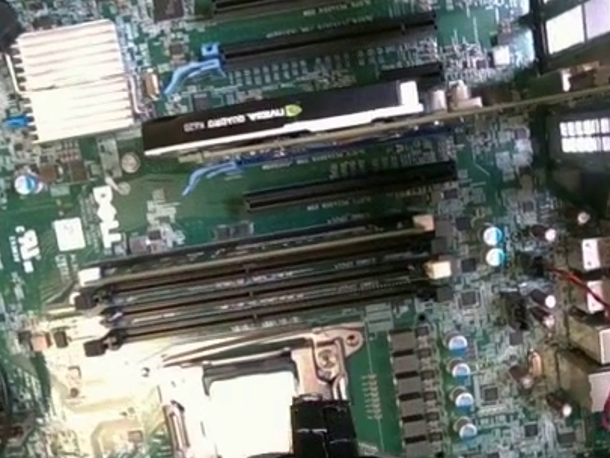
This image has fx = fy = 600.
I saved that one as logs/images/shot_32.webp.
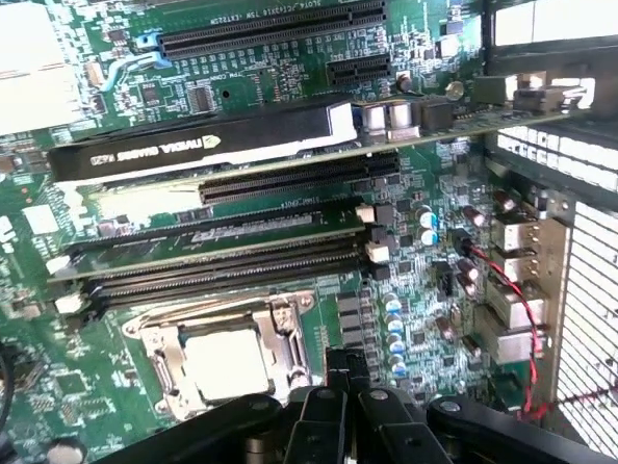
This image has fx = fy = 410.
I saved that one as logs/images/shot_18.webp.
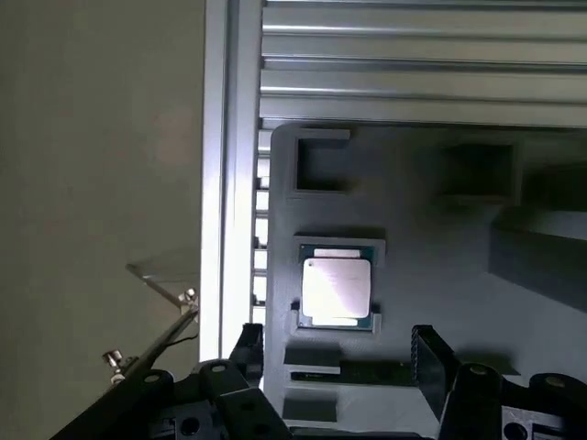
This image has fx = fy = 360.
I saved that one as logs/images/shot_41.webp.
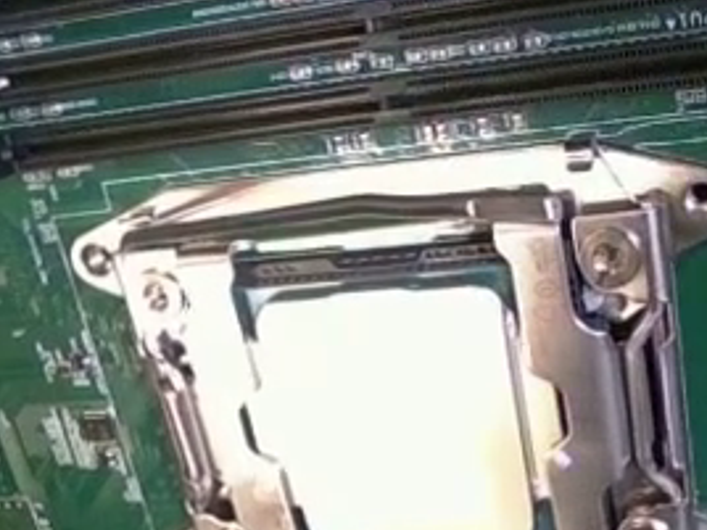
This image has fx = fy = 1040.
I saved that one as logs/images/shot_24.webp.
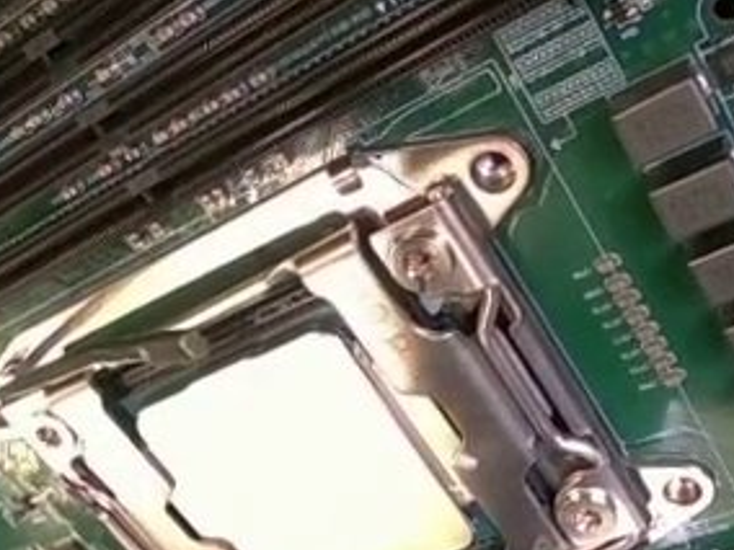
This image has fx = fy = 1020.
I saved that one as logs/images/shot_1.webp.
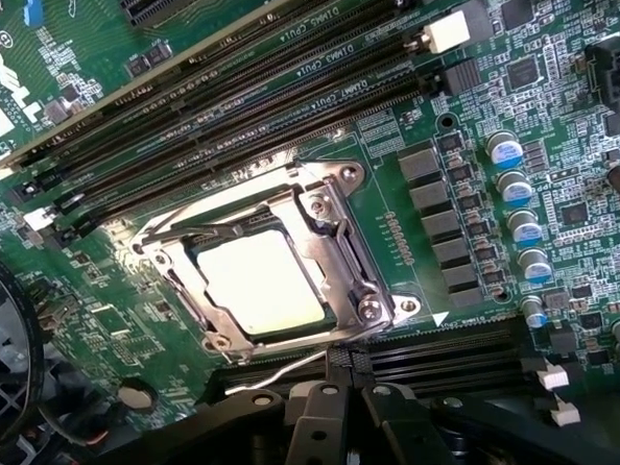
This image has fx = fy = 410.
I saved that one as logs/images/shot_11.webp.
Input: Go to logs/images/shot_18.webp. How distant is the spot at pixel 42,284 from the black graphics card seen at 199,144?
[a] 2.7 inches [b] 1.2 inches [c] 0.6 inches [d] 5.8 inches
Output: d
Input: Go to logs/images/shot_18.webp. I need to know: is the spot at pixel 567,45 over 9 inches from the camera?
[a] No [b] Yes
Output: a
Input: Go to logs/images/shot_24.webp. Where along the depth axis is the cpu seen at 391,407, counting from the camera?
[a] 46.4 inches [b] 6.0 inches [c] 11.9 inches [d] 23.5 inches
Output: b
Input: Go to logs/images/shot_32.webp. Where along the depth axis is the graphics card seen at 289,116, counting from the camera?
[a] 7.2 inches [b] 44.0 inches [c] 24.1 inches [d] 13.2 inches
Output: a
